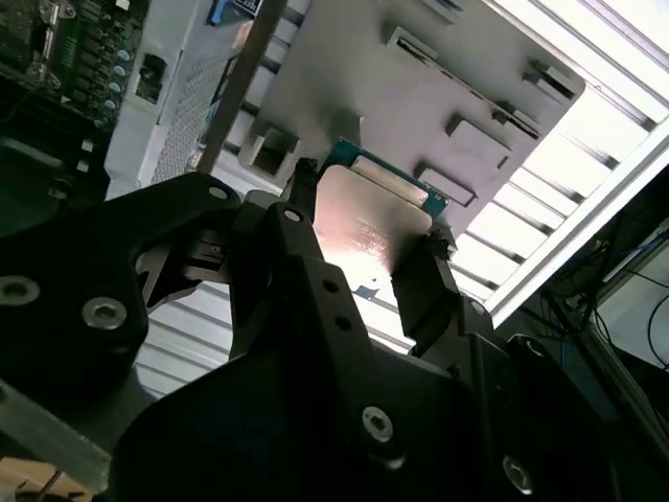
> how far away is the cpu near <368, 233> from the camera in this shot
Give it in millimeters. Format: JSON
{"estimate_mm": 150}
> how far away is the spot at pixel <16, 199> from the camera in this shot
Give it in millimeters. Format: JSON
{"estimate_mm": 306}
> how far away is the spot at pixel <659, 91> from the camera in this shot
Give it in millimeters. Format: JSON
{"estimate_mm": 334}
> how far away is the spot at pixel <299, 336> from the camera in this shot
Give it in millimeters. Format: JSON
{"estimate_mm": 77}
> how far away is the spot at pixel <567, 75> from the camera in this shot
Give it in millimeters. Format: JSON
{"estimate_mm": 316}
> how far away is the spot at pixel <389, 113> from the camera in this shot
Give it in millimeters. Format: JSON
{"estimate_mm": 343}
